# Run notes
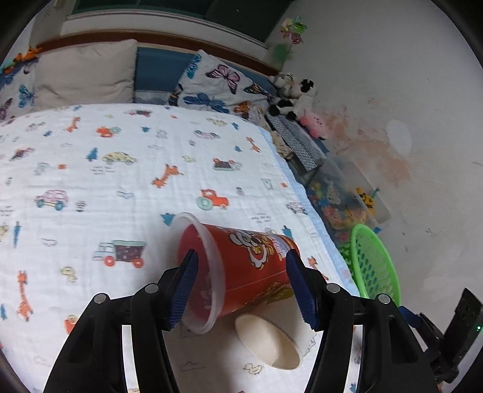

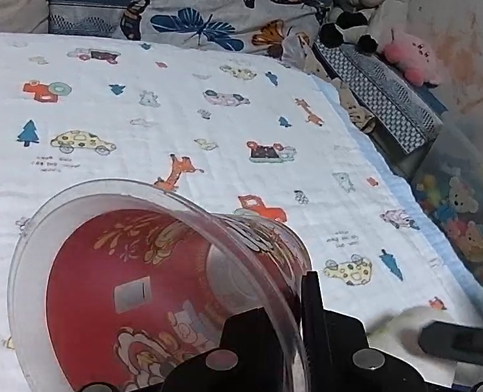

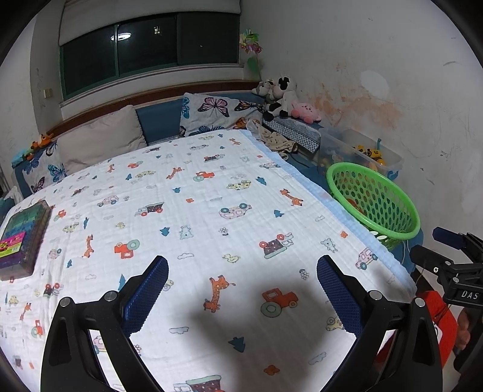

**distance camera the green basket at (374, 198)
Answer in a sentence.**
I'd estimate 44.6 centimeters.

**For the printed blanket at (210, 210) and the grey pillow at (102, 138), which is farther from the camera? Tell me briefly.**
The grey pillow, by depth.

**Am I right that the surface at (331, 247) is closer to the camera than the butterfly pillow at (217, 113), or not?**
yes

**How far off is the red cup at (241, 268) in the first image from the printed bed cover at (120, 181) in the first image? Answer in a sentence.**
I'd say 18.5 centimeters.

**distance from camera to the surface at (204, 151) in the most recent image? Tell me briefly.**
About 48.2 centimeters from the camera.

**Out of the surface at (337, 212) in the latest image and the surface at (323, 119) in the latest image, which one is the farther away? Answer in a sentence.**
The surface at (323, 119) in the latest image is the farther one.

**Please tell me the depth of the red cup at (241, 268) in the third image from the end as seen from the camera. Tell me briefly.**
About 11.8 centimeters.

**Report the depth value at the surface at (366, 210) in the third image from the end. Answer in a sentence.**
It's about 64.0 centimeters away.

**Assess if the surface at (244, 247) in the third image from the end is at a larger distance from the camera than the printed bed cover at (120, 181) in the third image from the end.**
no

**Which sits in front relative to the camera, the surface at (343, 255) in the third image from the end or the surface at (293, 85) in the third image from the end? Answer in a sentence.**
The surface at (343, 255) in the third image from the end is the nearer one.

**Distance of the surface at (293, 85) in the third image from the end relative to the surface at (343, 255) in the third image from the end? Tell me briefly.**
Approximately 117.7 centimeters.

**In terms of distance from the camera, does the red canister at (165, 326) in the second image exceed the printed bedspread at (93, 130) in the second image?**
no

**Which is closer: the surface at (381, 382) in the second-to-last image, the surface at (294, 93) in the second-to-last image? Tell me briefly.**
Should be the surface at (381, 382) in the second-to-last image.

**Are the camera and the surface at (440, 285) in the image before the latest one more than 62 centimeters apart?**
no

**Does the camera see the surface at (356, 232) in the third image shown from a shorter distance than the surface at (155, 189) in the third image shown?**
yes

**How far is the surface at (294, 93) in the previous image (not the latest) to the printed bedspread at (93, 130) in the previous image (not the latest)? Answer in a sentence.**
I'd say 27.5 centimeters.

